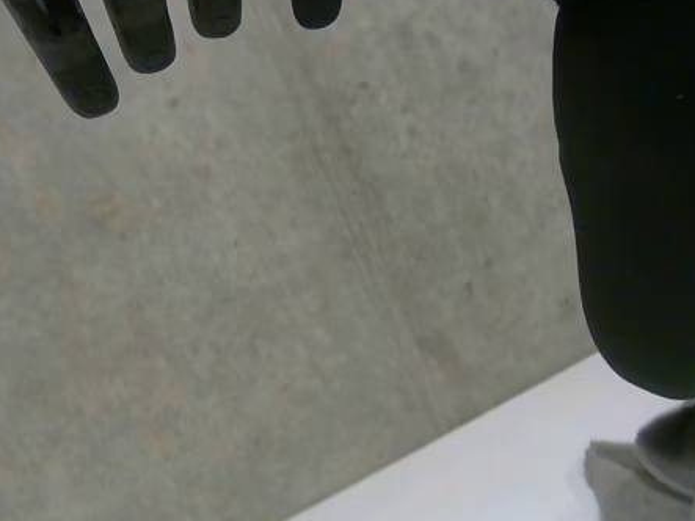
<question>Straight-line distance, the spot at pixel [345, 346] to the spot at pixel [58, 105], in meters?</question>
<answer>0.413 m</answer>
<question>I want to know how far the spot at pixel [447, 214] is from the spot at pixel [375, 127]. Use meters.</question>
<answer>0.136 m</answer>
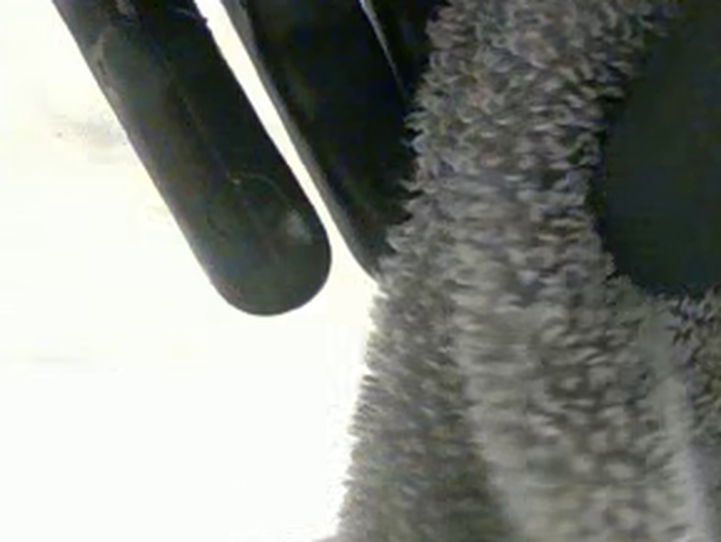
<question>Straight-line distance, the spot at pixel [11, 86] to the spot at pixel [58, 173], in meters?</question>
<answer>0.061 m</answer>
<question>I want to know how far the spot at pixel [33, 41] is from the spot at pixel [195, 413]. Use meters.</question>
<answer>0.253 m</answer>
